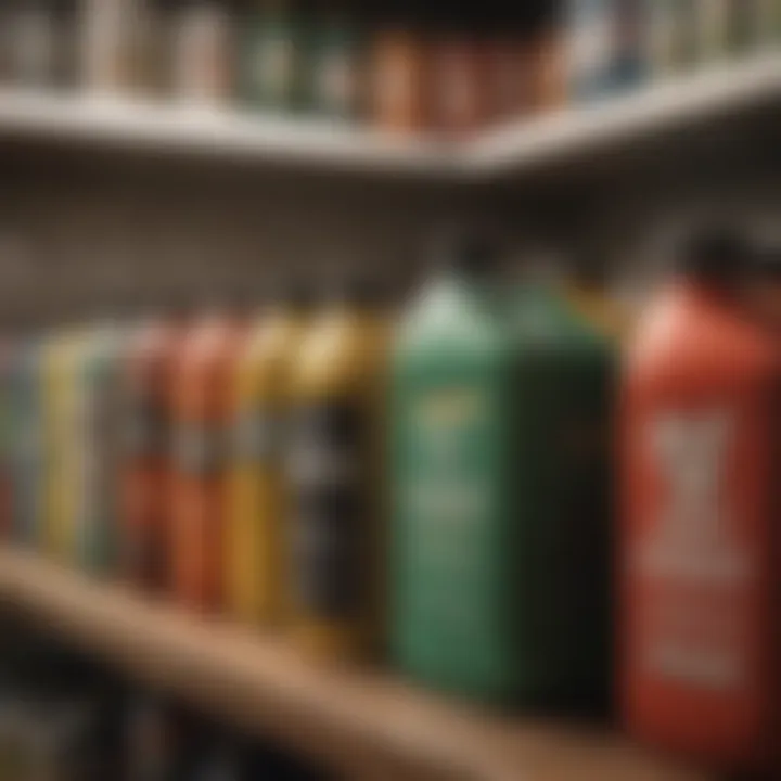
The distance between the lens and the orange bottle on upper shelf near (702, 520) is 103.6 centimeters.
From the lens, the black bottle cap near (716, 255) is about 108.4 centimeters away.
The green bottle on upper shelf near (502, 491) is at a depth of 114.9 centimeters.
The picture puts the yellow bottle near (340, 481) at a depth of 129.7 centimeters.
The surface at (221, 591) is more remote from the camera than the surface at (596, 400) by 32.0 centimeters.
A straight line from the yellow bottle near (340, 481) to the surface at (221, 591) would be 22.9 centimeters long.
The real-world distance between the black bottle cap near (716, 255) and the green bottle on upper shelf near (502, 491) is approximately 17.1 centimeters.
The distance between the lens and the surface at (594, 578) is 116.9 centimeters.
